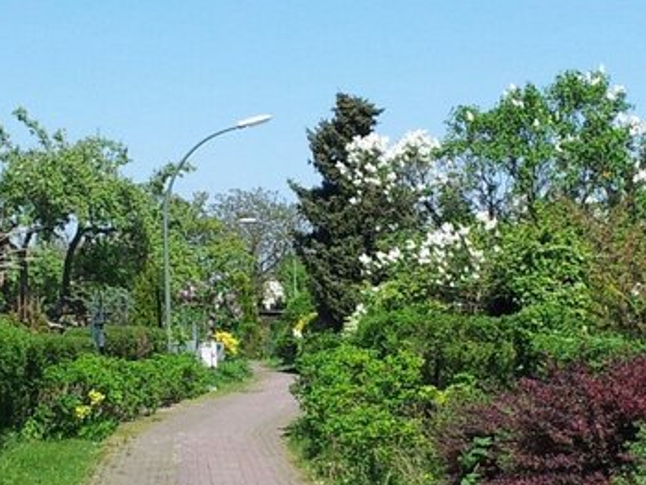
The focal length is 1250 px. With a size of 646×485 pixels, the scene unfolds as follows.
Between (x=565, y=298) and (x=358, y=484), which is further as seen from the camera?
(x=565, y=298)

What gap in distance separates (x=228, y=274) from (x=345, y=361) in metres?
46.1

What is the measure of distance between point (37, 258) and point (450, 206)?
1527cm

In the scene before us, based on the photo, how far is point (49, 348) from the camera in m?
22.8

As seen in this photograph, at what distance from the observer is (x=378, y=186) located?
142 ft

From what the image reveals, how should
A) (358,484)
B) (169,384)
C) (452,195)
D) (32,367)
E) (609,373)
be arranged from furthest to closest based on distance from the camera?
1. (452,195)
2. (169,384)
3. (32,367)
4. (358,484)
5. (609,373)

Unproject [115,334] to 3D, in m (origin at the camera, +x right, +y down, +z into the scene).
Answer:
(-5.56, 2.46, 33.37)

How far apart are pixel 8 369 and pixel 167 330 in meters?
15.4

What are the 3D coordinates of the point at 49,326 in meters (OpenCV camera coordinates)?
(-7.47, 2.30, 33.81)

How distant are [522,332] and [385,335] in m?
3.39

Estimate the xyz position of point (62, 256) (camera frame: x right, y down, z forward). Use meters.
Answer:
(-10.01, 0.53, 47.57)

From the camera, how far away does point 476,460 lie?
10137 mm

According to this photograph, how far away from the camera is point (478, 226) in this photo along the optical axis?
96.4 ft

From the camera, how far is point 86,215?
144 feet

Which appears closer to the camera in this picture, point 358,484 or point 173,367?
point 358,484

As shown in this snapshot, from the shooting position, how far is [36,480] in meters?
15.0

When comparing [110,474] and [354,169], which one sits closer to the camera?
[110,474]

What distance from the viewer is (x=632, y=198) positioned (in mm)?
35481

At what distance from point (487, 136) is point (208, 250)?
2034 centimetres

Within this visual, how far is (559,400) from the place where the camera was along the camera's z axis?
9160mm

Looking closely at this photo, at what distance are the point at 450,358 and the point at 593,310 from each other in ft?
10.0

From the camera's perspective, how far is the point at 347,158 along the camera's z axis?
45.8 metres

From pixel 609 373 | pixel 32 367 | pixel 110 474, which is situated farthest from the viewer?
pixel 32 367
